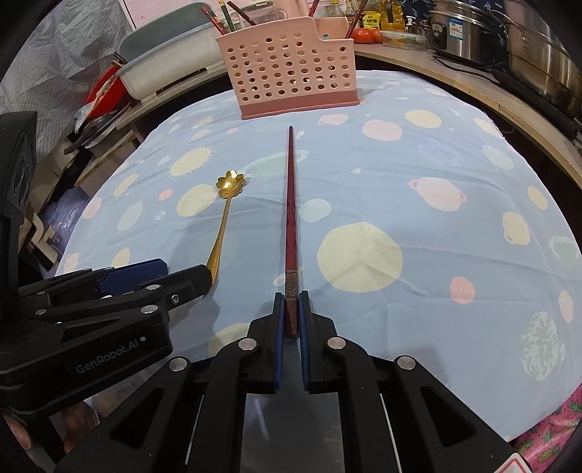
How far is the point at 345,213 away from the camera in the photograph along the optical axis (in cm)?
16.1

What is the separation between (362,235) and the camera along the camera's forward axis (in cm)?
14.8

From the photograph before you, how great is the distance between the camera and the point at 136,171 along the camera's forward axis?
30.5 cm

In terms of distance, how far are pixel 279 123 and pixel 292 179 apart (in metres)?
0.136

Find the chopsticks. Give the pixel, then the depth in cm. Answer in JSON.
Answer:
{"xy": [291, 204], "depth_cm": 17.2}

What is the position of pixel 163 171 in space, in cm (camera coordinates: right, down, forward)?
(-18.4, -10.4, 27.1)

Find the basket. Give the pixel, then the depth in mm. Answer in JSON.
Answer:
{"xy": [287, 66], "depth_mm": 240}

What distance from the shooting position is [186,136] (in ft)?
1.088

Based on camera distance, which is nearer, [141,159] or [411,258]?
[411,258]

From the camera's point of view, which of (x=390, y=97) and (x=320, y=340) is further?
(x=390, y=97)

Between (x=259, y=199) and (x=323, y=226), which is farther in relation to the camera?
(x=259, y=199)

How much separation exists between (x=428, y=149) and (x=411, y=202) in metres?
0.092

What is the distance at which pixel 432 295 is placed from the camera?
113mm

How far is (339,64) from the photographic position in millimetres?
233

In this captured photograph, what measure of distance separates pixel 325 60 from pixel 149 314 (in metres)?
0.335

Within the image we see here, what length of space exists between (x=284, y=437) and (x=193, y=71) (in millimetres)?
918

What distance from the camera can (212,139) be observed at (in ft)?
0.955

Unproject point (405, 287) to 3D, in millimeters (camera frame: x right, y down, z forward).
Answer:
(67, 25, 121)

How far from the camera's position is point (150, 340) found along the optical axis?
0.067 meters
